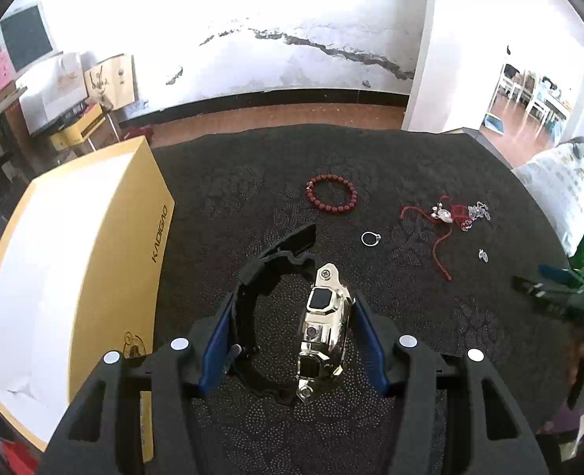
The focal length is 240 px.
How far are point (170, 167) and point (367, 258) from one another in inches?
12.65

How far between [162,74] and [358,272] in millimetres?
1592

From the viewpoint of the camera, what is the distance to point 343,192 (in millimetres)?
303

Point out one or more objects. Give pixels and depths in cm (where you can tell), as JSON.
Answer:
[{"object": "dark worktop", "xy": [369, 168], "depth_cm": 33.1}, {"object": "gold-faced watch", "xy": [323, 326], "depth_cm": 8.6}, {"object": "yellow box", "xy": [73, 264]}]

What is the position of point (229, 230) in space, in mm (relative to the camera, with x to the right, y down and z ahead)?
(-72, -8, 269)

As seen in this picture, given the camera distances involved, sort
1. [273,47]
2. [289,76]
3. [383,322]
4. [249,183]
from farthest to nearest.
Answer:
[289,76] → [273,47] → [249,183] → [383,322]

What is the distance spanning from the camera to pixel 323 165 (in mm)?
333

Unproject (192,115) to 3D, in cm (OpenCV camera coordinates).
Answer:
(-65.5, -80.5, 135.5)

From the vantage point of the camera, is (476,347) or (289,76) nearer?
(476,347)

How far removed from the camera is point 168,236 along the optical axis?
0.27m

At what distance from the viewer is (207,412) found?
159 mm

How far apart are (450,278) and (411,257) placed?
0.06 metres

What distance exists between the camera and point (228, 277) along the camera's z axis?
0.773 feet

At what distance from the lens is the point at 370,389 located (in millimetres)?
171

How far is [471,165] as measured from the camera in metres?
0.36

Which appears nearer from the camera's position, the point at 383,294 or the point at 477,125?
the point at 383,294

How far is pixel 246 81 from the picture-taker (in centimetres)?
124.4

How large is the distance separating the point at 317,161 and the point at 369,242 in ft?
0.49
